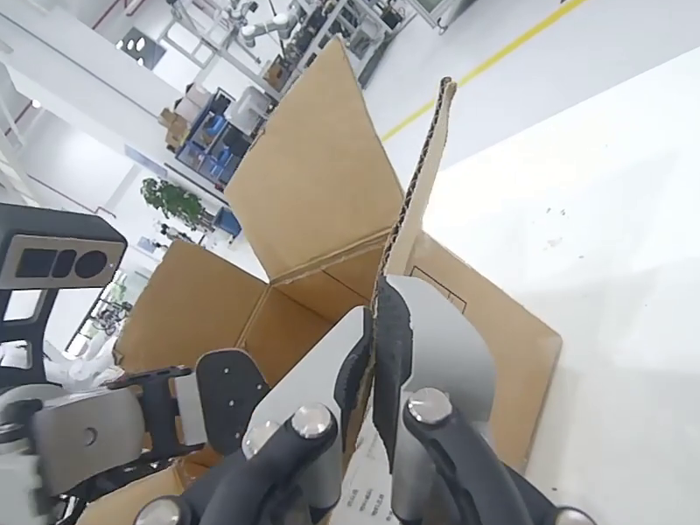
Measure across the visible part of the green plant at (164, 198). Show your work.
Physical size ~ 114.4 cm
Edges: (141, 189), (203, 214)
Apparent size = sqrt((203 - 141)**2 + (214 - 189)**2) = 67 px
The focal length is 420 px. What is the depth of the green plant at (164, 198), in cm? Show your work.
Distance from the camera = focal length * physical size / apparent size = 420 * 114.4 / 67 = 717.1 cm
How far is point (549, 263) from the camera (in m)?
0.38
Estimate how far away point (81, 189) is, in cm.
704.4
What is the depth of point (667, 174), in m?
0.32
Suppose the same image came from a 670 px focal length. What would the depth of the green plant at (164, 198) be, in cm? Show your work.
Distance from the camera = focal length * physical size / apparent size = 670 * 114.4 / 67 = 1144.0 cm
